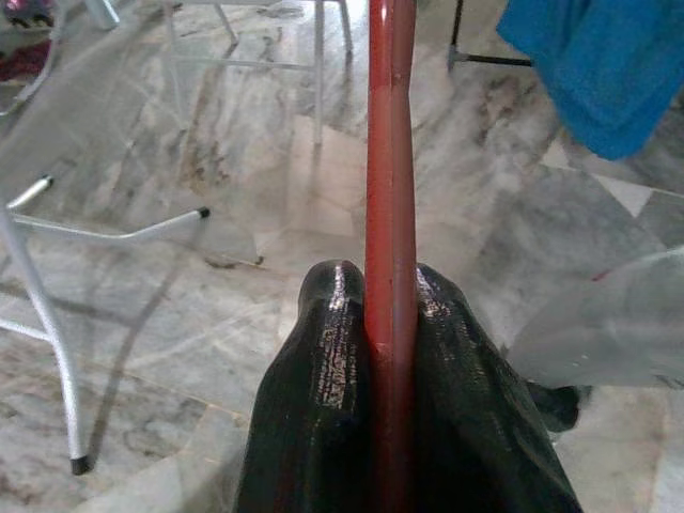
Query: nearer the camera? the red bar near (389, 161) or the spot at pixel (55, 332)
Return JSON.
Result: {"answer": "red bar near (389, 161)"}
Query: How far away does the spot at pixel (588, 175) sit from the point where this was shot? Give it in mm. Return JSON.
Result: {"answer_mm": 1046}
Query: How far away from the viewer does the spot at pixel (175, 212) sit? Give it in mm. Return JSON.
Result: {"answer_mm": 1061}
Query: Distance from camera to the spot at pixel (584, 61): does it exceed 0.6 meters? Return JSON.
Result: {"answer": true}
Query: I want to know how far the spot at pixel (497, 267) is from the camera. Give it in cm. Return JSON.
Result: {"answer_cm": 93.4}
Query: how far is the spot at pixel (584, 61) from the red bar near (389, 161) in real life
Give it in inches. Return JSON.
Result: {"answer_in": 36.3}
